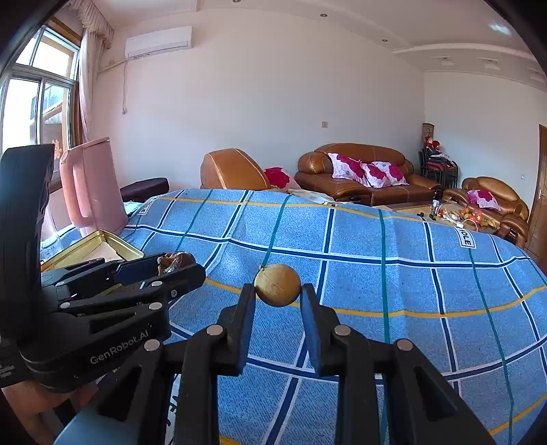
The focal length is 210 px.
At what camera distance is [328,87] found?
230.1cm

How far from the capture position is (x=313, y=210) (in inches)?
12.10

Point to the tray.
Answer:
[92,245]

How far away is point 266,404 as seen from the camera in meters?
0.12

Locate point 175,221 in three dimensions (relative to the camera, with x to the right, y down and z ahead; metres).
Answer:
(-0.188, -0.027, 0.364)

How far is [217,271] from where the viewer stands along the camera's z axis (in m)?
0.27

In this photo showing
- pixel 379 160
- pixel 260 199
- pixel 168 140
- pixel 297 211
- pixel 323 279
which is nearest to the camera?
pixel 323 279

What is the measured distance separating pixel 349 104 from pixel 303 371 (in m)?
3.27

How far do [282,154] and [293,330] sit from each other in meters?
2.60

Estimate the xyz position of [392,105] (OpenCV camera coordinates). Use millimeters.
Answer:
(2005, -2227, 2687)

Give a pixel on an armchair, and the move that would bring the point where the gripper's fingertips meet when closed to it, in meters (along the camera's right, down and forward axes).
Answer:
(232, 169), offset (-0.268, -0.446, 1.117)

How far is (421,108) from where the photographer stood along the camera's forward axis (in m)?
2.87

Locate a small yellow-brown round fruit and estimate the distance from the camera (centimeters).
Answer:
(278,285), 11.4 centimeters

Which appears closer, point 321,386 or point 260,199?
point 321,386

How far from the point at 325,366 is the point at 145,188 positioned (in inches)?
82.32

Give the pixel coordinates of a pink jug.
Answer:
(94, 192)

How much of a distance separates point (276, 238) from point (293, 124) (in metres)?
2.55

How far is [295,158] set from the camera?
8.577ft

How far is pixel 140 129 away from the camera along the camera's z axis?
1.81 m

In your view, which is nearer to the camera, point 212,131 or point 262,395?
point 262,395

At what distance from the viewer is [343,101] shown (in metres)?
2.45
